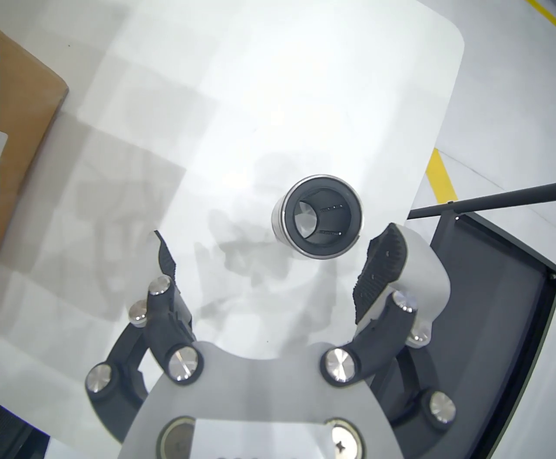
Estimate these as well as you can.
- Which is closer to where the photo was taken from, the spot at 284,351 or the spot at 469,125?
- The spot at 284,351
- Tell me the distance between the camera and the metal sleeve @ 320,217.
- 7.1 inches
- what depth is the spot at 339,29 at
- 7.8 inches
